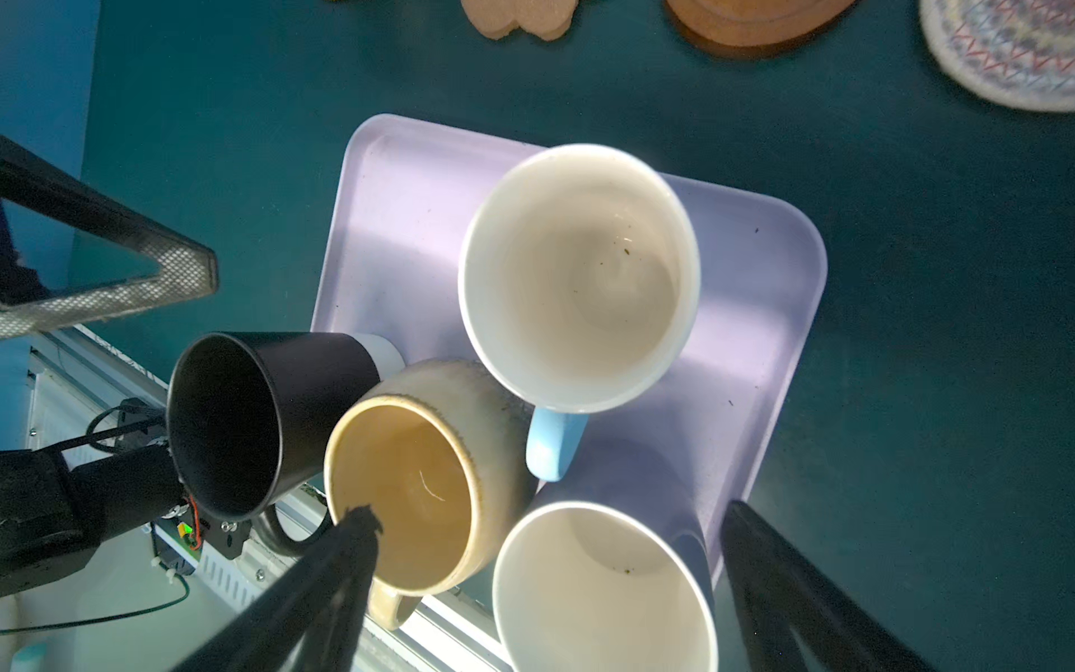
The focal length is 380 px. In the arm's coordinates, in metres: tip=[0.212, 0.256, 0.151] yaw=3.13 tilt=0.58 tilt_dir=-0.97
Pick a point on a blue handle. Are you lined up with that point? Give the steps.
Blue handle: at (554, 437)
Spot straight below the gripper: (617, 398)
Gap right in the picture ≈ -0.009 m
Gap up in the picture ≈ 0.006 m (as if seen from straight overhead; perspective puts the point's pixel below the landing spot)
Picture right, in the arm's axes = (cos(yaw), sin(yaw)) = (cos(3.13), sin(3.13)) = (-1.000, 0.012)
Picture up, in the arm's axes = (-sin(yaw), cos(yaw)) = (-0.012, -1.000)
Move = gap right × picture right + gap up × picture up = -0.009 × (-1.000, 0.012) + 0.006 × (-0.012, -1.000) = (0.009, -0.006) m
Target = tip + move = (0.212, 0.256) + (0.009, -0.006) = (0.221, 0.250) m
Distance to move = √(0.009² + (-0.006)²) = 0.011 m
Lined up (within 0.02 m)? 0.011 < 0.02, so yes
